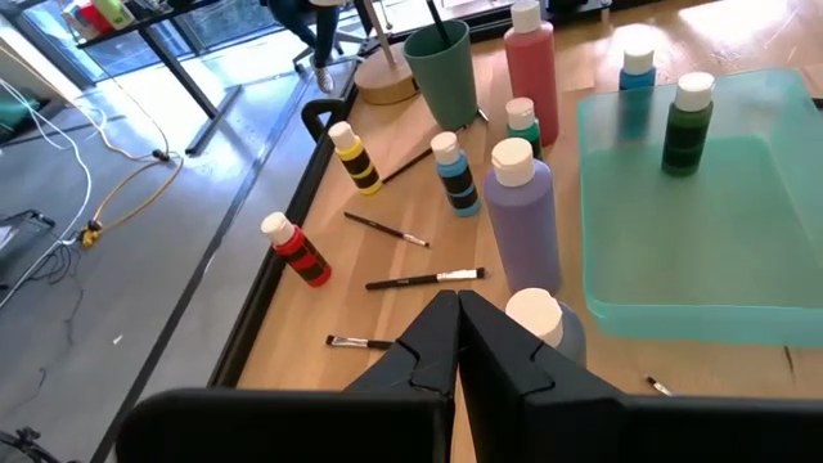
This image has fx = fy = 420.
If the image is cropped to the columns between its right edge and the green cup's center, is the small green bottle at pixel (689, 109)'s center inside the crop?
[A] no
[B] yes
B

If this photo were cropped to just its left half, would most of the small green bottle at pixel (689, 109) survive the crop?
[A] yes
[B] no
B

